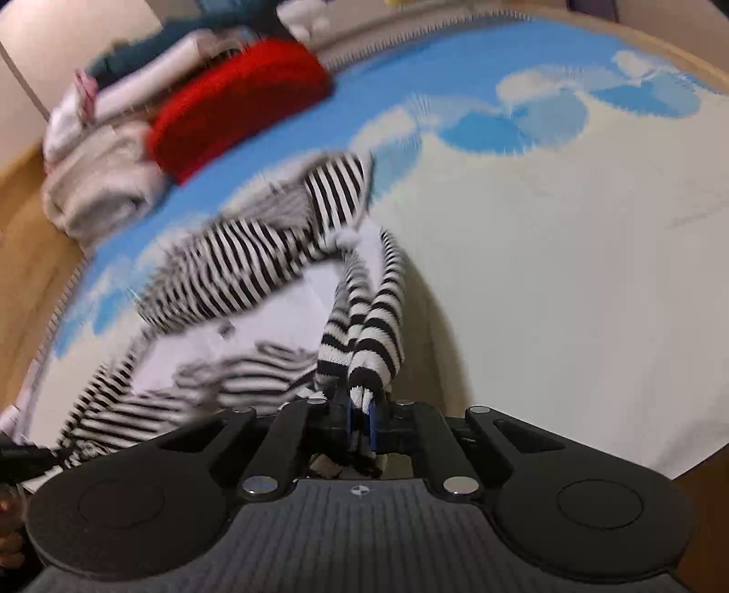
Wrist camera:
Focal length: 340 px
How far from the camera would you say the point at (381,168) is, in m?
=> 0.485 metres
Which is farther away in this picture, the point at (536,78) or the point at (124,113)?
=> the point at (124,113)
is the point at (544,210) behind the point at (441,390) depth-wise
Yes or no?
=> yes
The point at (340,77) vs the point at (579,64): how much deeper into the scene is the first, in m?
=> 0.501 metres
